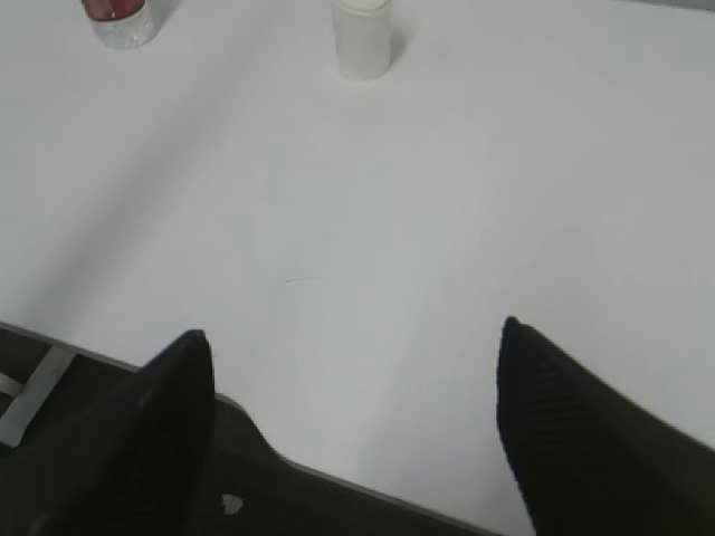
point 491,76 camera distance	55.5 centimeters
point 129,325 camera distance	39.9 centimeters
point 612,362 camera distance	36.8 centimeters
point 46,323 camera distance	40.3 centimeters
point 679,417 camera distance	34.5 centimeters
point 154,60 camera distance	58.9 centimeters
